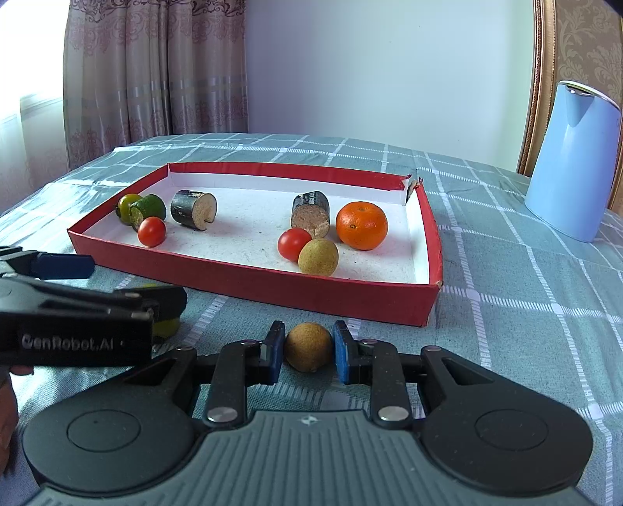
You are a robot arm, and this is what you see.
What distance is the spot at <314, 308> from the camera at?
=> 18.4 cm
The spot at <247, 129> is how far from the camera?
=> 134.9 cm
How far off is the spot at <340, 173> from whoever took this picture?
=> 32.2 cm
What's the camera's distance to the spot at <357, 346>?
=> 10.6 cm
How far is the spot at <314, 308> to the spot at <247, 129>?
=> 138.7 cm
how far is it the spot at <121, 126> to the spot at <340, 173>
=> 92.7 cm
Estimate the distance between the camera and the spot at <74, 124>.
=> 64.0 cm
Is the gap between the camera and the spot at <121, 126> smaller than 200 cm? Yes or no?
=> Yes
